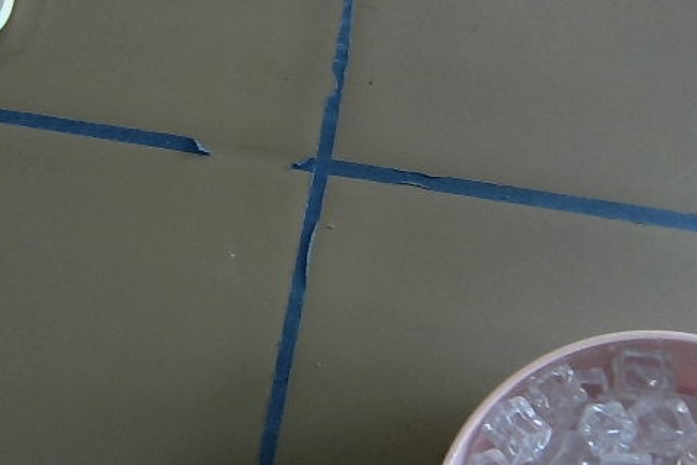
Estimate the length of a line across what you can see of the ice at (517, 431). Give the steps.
Physical span: about 2.5 cm
Edge pixels: (500, 449), (536, 413)
Span in the image = sqrt((536 - 500)^2 + (449 - 413)^2) = 51 px
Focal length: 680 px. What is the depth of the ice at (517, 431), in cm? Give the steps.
Distance = focal length * physical span / span in the image = 680 * 2.5 / 51 = 33.3 cm
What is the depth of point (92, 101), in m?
0.457
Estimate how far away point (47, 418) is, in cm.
42.6
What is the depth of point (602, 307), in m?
0.390
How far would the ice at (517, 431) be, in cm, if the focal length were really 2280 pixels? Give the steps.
Distance = focal length * physical span / span in the image = 2280 * 2.5 / 51 = 111.8 cm
